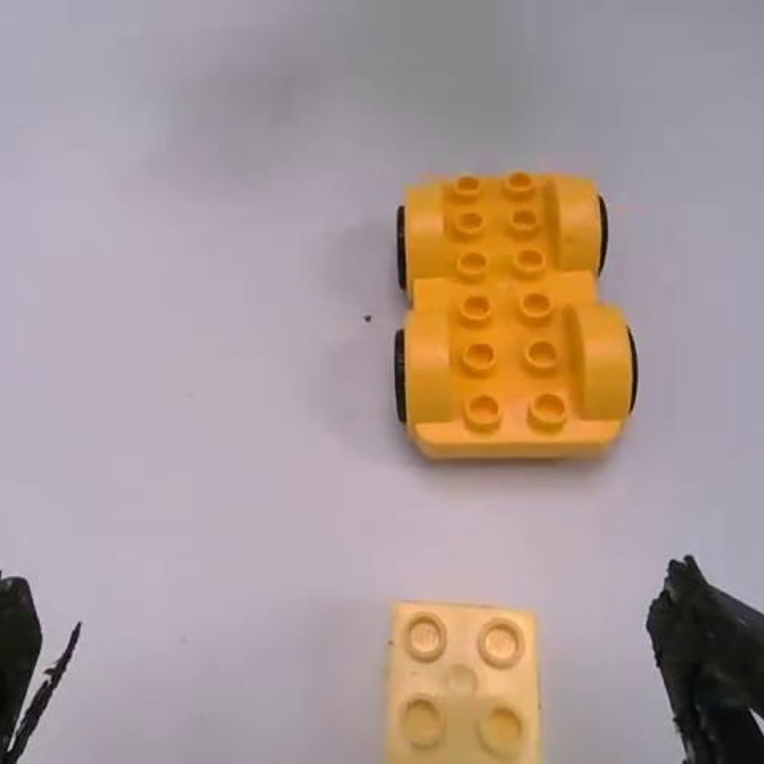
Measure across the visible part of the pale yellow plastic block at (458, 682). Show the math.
Real span ≈ 3.1 cm
Endpoints: (389, 682), (537, 682)
Apparent span = 537 − 389 = 148 px
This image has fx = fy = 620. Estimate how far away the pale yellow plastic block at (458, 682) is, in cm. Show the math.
Depth = focal length × real span / apparent span = 620 × 3.1 / 148 = 13.0 cm
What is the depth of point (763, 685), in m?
0.070
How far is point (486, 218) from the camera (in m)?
0.193
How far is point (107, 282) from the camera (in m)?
0.232
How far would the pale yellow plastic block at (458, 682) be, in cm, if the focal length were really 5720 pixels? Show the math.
Depth = focal length × real span / apparent span = 5720 × 3.1 / 148 = 119.8 cm
